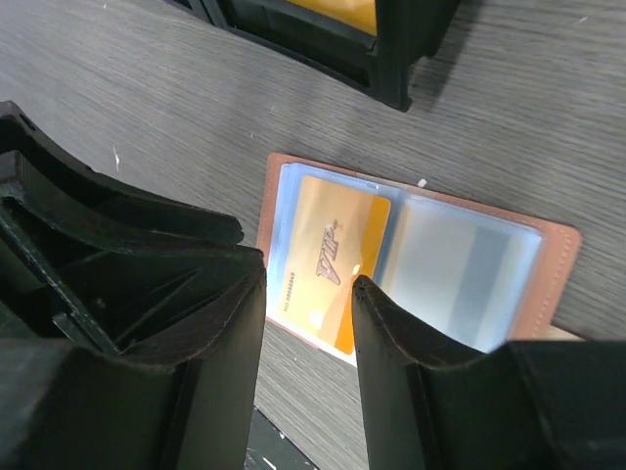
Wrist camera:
Query: Side offset from my fingertips to the tan leather at (561, 239)?
Result: The arm's lateral step to align the jaws with the tan leather at (561, 239) is 10.0 centimetres to the right.
Query: In which direction and by how much should the end effector translate sideways to align with the gold credit card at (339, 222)?
Result: Compared with the fingertips, the gold credit card sits off to the side by 1.6 centimetres to the right.
Query: How far ahead of the fingertips is the tan leather at (561, 239), measured along the gripper's pointing direction?
Result: To be level with the tan leather at (561, 239), the gripper must still advance 1.2 centimetres.
